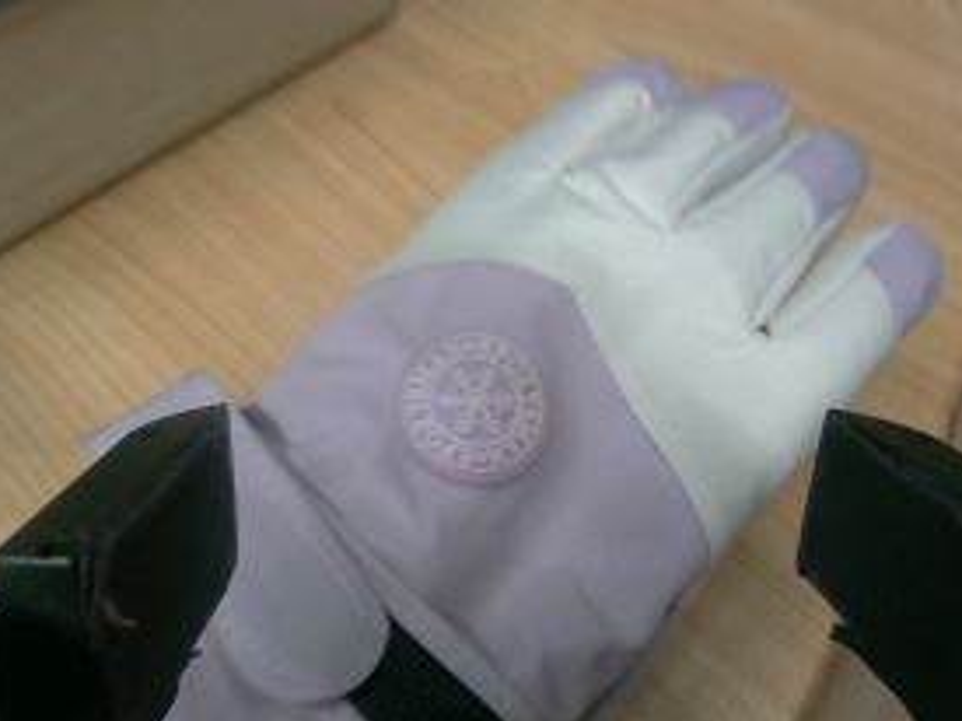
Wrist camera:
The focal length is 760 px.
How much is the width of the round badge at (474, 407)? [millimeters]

27 millimeters

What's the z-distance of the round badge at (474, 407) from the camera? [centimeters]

13.9 centimeters

